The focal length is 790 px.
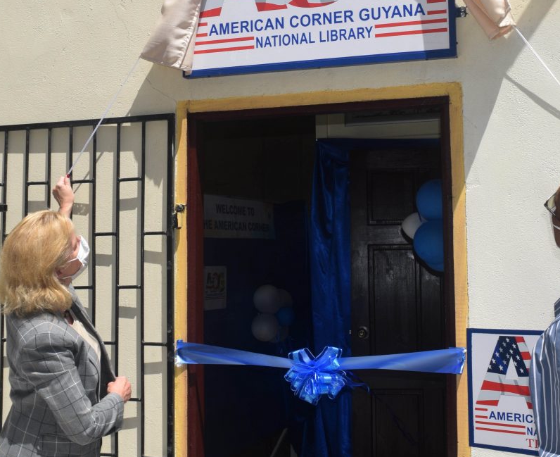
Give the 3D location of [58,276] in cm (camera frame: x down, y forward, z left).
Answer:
(18, 300, 83)

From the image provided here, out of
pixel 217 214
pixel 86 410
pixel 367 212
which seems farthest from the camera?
pixel 217 214

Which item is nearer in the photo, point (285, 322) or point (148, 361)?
point (148, 361)

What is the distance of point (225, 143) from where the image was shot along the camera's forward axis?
7.70 meters

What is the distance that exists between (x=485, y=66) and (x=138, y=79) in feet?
5.58

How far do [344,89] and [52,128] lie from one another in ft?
5.16

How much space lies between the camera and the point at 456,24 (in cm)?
343

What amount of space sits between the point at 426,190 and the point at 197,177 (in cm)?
139

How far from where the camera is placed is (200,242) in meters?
3.93

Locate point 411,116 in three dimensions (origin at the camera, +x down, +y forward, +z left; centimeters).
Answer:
(-76, 529, -89)

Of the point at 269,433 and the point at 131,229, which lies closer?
the point at 131,229

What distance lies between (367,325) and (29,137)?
98.4 inches

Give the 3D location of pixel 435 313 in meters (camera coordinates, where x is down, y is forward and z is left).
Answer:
(0.57, 5.31, -1.05)

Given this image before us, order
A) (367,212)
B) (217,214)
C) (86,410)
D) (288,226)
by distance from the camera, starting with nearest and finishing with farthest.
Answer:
(86,410)
(367,212)
(217,214)
(288,226)

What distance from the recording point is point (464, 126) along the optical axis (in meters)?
3.43

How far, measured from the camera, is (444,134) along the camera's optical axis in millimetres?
3509

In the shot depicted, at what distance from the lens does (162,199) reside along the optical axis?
390 centimetres

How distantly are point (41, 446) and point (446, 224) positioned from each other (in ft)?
6.17

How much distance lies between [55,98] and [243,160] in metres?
4.00

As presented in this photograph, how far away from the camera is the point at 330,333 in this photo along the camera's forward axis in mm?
5136

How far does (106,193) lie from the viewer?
13.2ft

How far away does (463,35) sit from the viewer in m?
3.43
